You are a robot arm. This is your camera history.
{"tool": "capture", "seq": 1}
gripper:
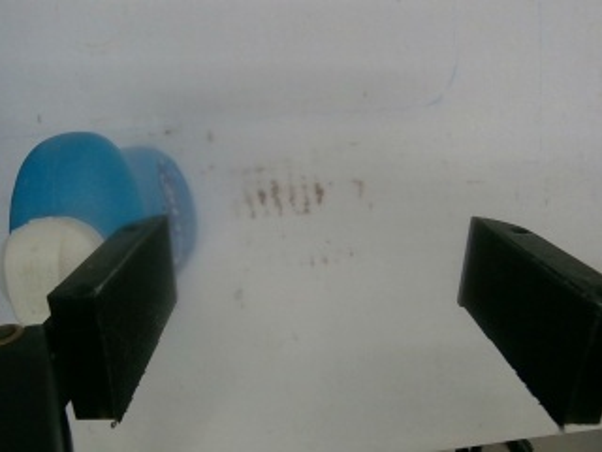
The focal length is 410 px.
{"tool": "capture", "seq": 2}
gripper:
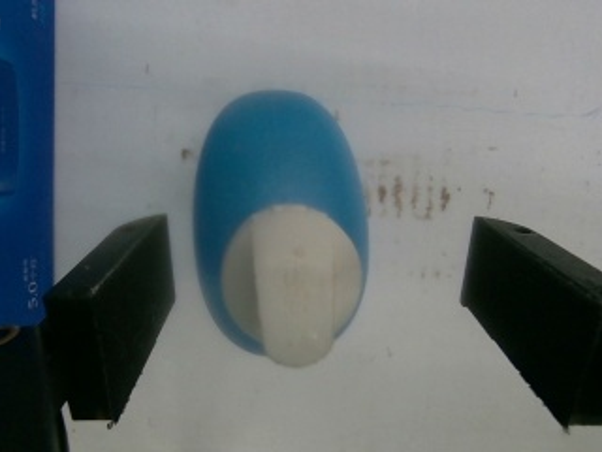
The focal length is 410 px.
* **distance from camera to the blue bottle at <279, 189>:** 4.1 in
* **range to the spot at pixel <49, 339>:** 2.7 in
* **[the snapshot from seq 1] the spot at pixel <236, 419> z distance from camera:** 13.3 in
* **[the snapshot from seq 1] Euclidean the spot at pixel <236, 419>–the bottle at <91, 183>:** 10.3 in
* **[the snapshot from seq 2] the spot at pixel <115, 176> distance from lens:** 10.3 in
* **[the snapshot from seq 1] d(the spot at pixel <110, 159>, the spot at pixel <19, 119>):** 7.4 in
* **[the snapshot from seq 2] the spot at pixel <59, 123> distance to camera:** 9.9 in
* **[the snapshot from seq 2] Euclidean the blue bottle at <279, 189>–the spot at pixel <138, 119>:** 7.6 in
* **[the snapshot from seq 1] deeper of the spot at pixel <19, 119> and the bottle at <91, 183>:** The spot at pixel <19, 119>
